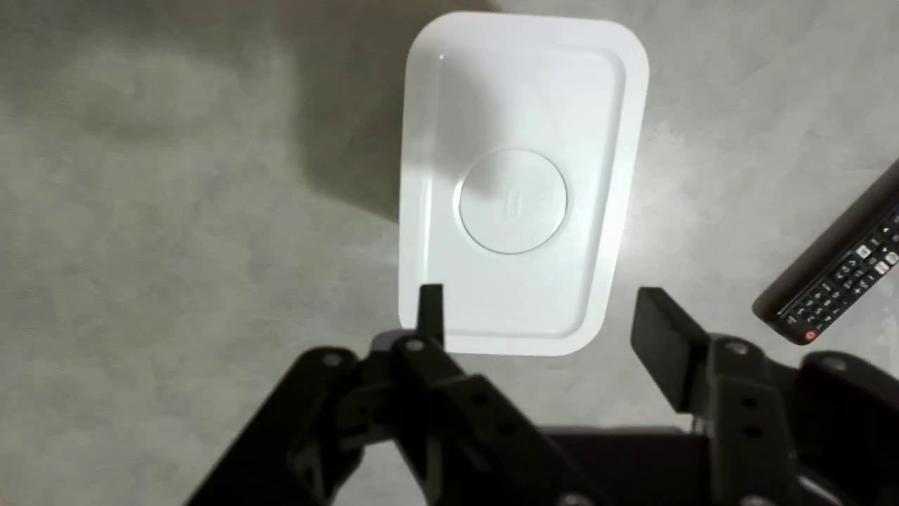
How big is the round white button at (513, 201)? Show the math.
Actual size ≈ 4.9 cm
Edge pixels: (460, 201), (566, 201)
Apparent size = 566 - 460 = 106 px
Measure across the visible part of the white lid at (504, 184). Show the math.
Actual size ≈ 10.5 cm
Edge pixels: (401, 178), (628, 193)
Apparent size = √((628 - 401)² + (193 - 178)²) = 227 px
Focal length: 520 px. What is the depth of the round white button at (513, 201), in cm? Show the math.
Distance = focal length · actual size / apparent size = 520 · 4.9 / 106 = 24.0 cm
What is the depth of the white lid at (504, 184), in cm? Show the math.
Distance = focal length · actual size / apparent size = 520 · 10.5 / 227 = 24.1 cm
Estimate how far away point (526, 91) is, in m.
0.218
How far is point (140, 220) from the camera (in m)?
0.402
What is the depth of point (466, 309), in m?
0.256
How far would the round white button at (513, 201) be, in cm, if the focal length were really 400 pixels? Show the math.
Distance = focal length · actual size / apparent size = 400 · 4.9 / 106 = 18.5 cm
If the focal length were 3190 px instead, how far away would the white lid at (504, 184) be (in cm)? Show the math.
Distance = focal length · actual size / apparent size = 3190 · 10.5 / 227 = 147.6 cm
